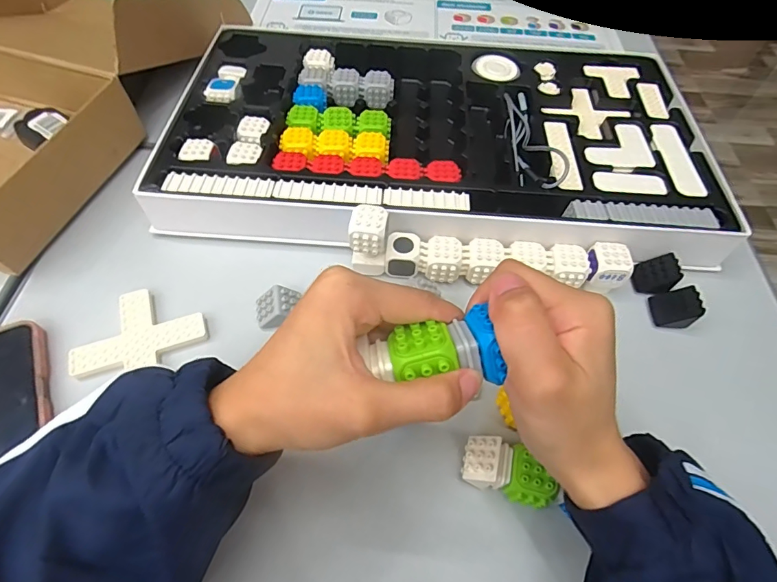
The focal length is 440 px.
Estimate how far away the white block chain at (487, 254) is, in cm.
38.4
